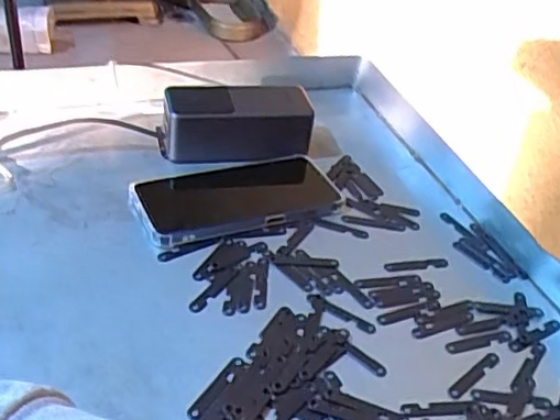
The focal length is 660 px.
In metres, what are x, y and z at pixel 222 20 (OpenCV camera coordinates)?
(-0.216, -0.717, 2.490)

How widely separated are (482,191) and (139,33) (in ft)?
7.24

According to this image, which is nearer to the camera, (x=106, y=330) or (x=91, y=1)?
(x=106, y=330)

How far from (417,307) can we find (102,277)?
222mm

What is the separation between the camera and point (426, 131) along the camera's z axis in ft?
2.10

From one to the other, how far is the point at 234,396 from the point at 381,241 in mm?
189

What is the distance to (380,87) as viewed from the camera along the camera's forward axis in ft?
2.25

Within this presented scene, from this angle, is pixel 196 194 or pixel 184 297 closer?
pixel 184 297

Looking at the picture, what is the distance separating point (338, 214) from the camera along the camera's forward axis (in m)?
0.54

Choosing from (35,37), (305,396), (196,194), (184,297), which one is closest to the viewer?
(305,396)

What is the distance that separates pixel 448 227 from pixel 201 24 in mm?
2173

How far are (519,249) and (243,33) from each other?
6.965 ft

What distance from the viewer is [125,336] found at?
416 millimetres

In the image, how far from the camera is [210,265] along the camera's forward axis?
47.1cm

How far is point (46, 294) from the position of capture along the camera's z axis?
440 millimetres

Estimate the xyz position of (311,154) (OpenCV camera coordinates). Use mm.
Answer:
(30, -51, 612)

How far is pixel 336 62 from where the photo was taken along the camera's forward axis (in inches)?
27.23

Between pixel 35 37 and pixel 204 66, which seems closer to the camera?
pixel 204 66

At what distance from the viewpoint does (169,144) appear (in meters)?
0.58

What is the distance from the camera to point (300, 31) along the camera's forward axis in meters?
2.46

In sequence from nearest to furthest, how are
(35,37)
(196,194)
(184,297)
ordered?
(184,297) < (196,194) < (35,37)

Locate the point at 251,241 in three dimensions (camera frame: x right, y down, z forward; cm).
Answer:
(-2.2, 2.4, 50.1)

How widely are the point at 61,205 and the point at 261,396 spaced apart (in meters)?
0.23
